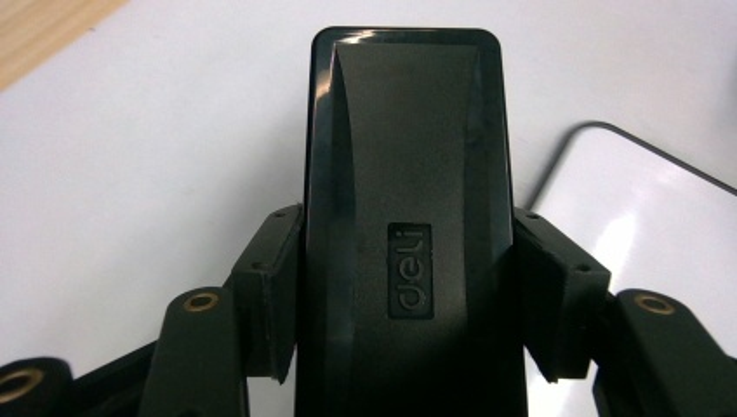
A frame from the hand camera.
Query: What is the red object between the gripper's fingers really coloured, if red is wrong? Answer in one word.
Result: Black
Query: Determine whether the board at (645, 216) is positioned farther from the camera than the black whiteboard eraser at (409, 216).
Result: yes
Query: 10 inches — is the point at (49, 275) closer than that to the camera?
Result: yes
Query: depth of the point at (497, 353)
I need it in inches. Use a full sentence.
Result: The point at (497, 353) has a depth from the camera of 2.9 inches.
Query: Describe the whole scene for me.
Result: A dark, rectangular object is between the two black fingers of a gripper, above a pale surface. To the right is part of a white, flat item with a dark rim and a rounded corner. A bit of light wood-coloured surface shows in the top left corner.
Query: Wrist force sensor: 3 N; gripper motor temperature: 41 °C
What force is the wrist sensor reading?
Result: 3 N
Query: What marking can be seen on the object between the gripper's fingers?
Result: It has the word "deli" on it inside a small rectangle.
